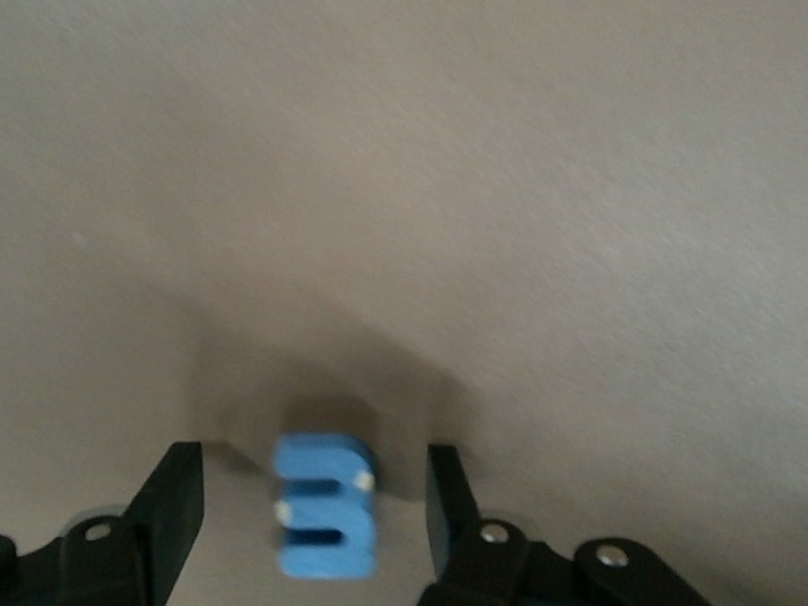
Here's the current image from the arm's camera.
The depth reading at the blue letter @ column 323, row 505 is 14 cm.
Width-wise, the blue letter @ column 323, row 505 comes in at 2 cm.
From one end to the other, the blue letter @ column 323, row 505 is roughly 3 cm.
